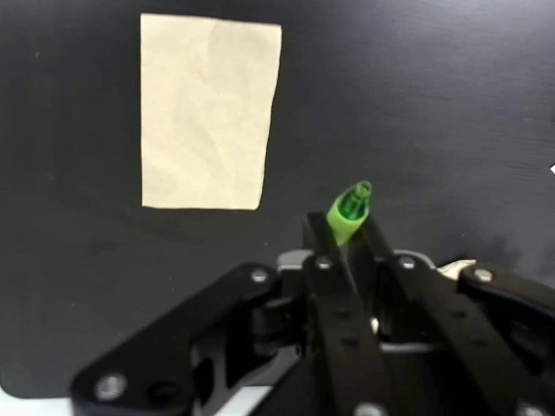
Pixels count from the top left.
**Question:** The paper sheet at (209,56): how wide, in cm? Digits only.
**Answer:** 11

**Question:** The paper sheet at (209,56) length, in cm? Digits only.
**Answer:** 16

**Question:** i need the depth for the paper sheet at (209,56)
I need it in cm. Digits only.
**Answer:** 35

